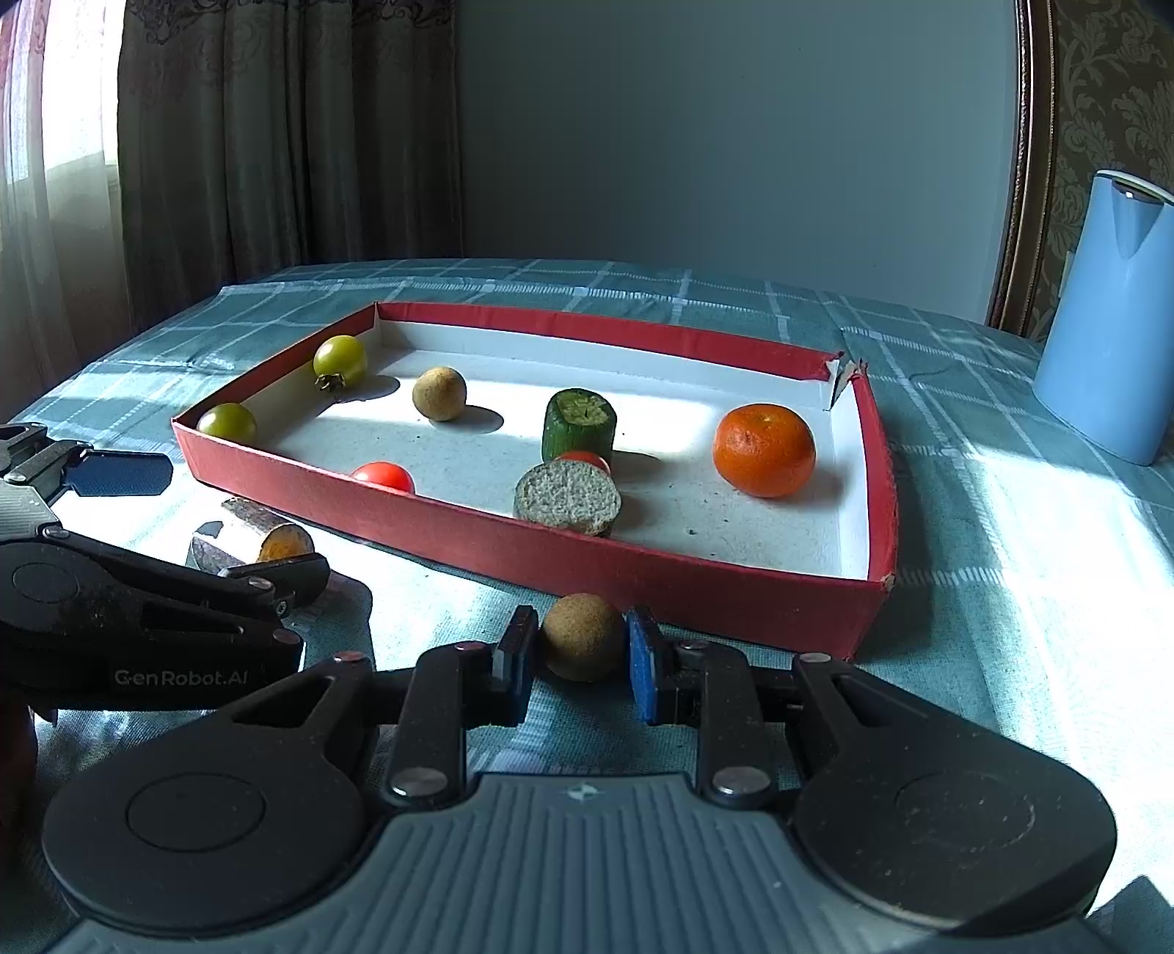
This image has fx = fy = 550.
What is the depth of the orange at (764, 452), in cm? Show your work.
Physical size ≈ 4.1 cm
Opposite edges: (764, 403), (764, 498)
Size in pixels = 498 - 403 = 95 px
Depth = focal length × physical size / size in pixels = 550 × 4.1 / 95 = 23.7 cm
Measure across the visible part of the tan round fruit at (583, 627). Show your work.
Physical size ≈ 2.4 cm
Opposite edges: (582, 682), (584, 594)
Size in pixels = √((584 - 582)² + (682 - 594)²) = 88 px
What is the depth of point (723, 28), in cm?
77.7
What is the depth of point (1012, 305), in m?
0.701
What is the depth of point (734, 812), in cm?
5.2
